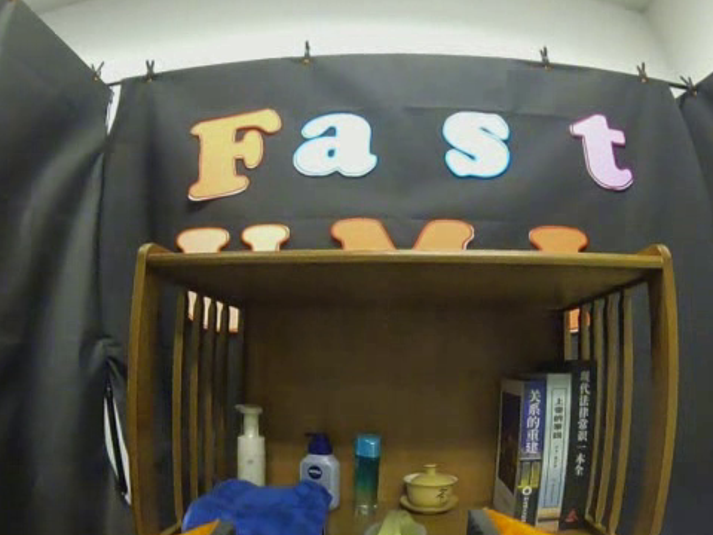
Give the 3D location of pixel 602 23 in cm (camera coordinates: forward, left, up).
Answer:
(204.8, -129.2, 155.7)

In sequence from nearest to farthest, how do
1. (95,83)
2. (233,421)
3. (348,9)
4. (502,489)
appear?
(502,489) → (233,421) → (95,83) → (348,9)

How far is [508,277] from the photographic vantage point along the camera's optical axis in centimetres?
57.2

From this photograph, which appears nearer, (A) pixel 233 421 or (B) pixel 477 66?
(A) pixel 233 421

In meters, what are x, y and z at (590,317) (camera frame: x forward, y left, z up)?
(0.679, -0.357, -0.078)

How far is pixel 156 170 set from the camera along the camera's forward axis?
1552 millimetres

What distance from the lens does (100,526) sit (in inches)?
42.16

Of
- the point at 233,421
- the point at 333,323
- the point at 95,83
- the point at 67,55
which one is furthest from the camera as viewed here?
the point at 95,83

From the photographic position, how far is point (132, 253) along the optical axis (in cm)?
138.1

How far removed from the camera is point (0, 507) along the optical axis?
77.9cm

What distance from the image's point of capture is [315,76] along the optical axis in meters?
1.682

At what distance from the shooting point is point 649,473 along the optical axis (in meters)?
0.417

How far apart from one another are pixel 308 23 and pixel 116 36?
995mm

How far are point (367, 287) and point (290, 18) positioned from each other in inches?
76.13

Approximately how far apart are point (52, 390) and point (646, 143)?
2.095 meters

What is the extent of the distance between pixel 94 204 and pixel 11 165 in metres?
0.369

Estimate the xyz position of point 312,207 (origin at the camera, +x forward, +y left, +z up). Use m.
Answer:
(1.451, 0.130, 0.210)

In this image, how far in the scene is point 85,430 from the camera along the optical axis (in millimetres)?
1122

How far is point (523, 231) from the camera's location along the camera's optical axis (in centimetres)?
138.3

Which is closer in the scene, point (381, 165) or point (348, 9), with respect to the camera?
point (381, 165)

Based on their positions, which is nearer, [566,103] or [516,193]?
[516,193]

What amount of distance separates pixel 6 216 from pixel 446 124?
135.4cm

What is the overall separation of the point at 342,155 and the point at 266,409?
99.0 centimetres
